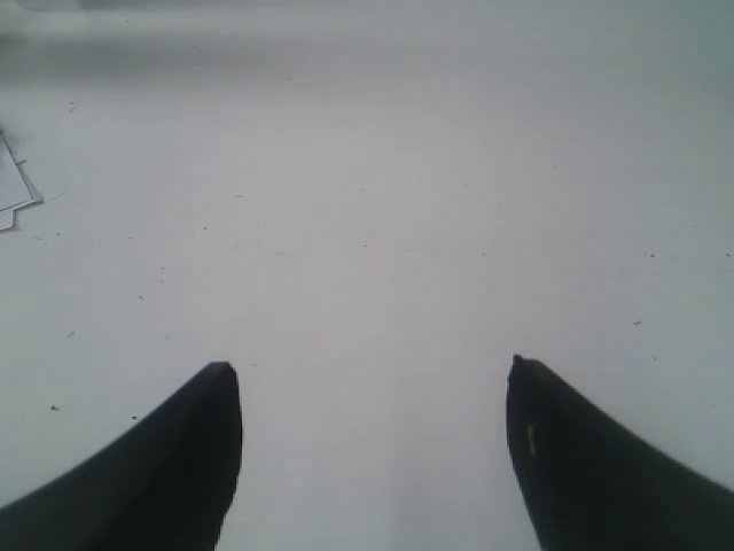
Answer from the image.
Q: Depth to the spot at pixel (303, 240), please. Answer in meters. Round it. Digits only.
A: 0.35
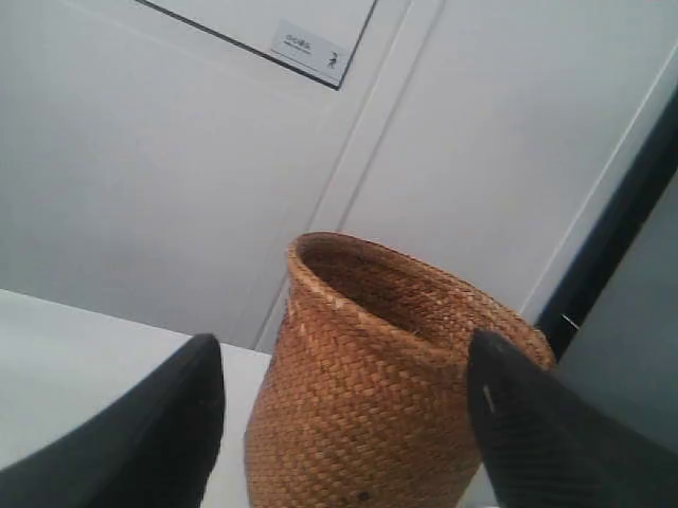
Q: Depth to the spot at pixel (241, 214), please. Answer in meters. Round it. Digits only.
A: 0.97
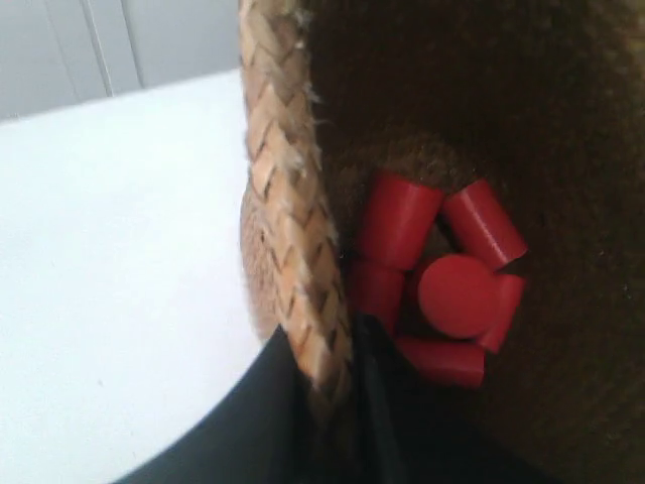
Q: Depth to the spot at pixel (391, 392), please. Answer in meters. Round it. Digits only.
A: 0.08
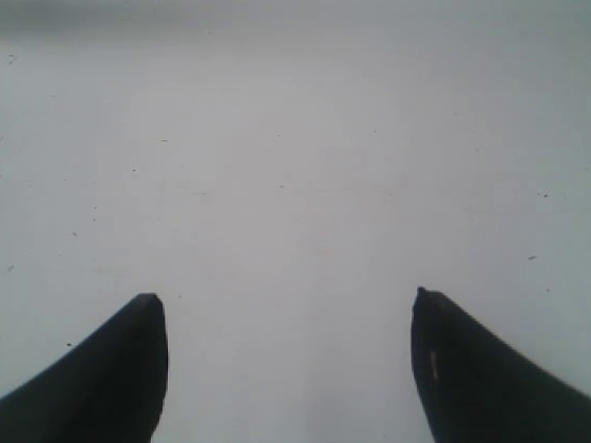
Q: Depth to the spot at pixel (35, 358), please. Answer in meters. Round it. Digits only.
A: 0.28
